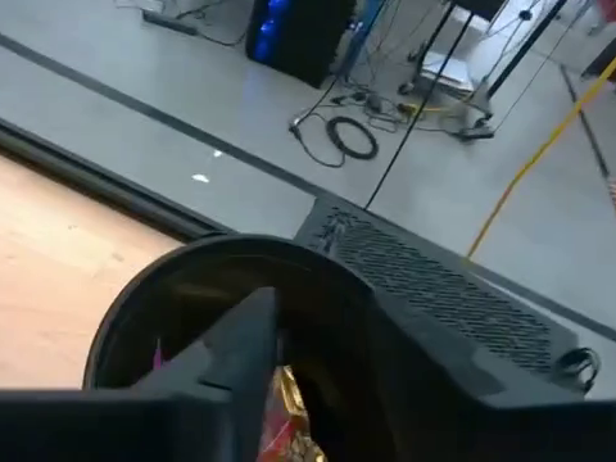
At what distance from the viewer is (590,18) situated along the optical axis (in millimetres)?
4439

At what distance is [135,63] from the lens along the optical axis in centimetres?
189.2

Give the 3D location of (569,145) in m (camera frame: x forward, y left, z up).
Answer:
(3.133, -1.910, 0.625)

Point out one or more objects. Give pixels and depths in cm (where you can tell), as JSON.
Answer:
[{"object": "small yellow-red wrapped candy", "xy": [286, 401]}, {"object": "black bucket", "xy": [232, 277], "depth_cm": 21.0}]

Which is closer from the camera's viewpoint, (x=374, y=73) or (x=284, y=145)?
(x=284, y=145)

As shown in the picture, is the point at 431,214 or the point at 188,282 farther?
the point at 431,214

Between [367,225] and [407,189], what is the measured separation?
4.063 ft

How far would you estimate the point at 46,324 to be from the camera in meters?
0.26

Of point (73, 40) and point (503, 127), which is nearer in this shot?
point (73, 40)

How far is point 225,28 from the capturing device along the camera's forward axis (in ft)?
7.77

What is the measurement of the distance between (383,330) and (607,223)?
304.5 centimetres

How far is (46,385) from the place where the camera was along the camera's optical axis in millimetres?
235

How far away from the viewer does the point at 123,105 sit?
1.68 meters

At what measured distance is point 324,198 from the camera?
87.0 centimetres

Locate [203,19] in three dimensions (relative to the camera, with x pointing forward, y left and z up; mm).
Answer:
(2345, 600, 1208)

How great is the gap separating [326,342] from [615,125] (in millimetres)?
4590

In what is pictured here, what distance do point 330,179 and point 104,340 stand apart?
68.71 inches

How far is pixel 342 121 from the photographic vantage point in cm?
221.4
